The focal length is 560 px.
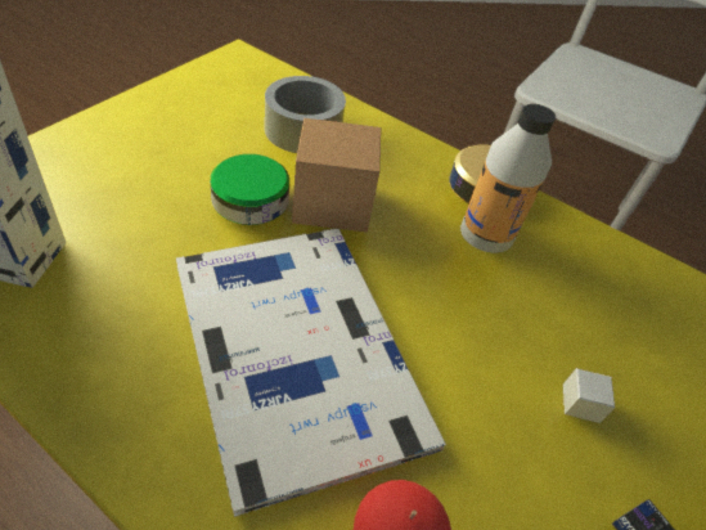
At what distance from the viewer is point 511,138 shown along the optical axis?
531 mm

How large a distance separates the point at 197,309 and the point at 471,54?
248.4 cm

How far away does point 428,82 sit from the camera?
2.439 meters

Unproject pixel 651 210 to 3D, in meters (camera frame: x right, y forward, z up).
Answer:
(1.043, 2.034, 0.192)

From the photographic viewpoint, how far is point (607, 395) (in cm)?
47.4

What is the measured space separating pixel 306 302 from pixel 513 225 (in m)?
0.229

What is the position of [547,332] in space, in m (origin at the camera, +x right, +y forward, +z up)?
(0.184, 0.547, -0.064)

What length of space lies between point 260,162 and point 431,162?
220mm

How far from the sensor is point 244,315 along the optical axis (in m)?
0.499

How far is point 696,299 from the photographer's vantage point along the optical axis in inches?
23.72

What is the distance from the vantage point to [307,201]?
577 mm

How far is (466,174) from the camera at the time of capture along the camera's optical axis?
0.640 metres

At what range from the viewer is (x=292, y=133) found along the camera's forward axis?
0.662 m

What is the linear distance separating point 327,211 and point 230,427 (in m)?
0.250

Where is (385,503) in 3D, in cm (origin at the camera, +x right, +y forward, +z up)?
(2.0, 36.4, -15.3)

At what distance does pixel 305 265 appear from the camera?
548mm
